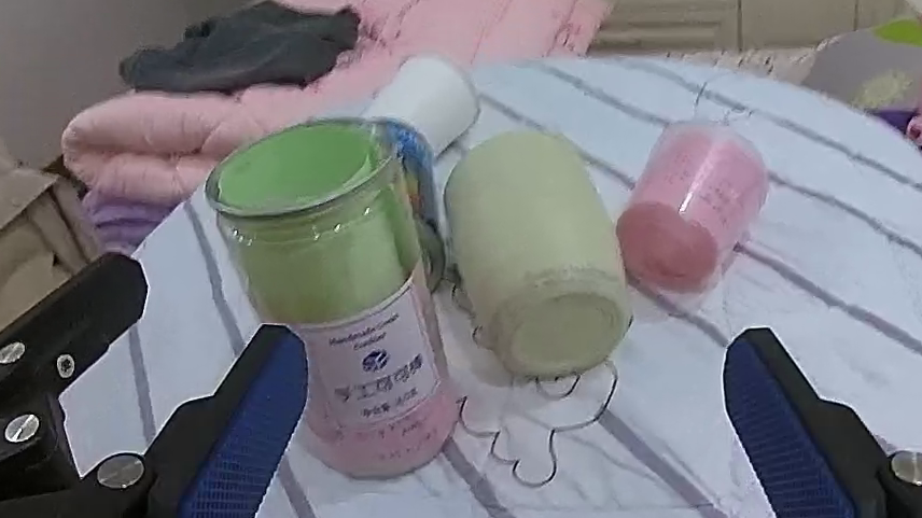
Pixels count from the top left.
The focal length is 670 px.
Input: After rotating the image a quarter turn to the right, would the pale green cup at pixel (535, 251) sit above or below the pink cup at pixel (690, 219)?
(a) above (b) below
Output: (a) above
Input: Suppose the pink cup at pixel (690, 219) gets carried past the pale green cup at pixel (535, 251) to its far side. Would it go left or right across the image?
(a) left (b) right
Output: (a) left
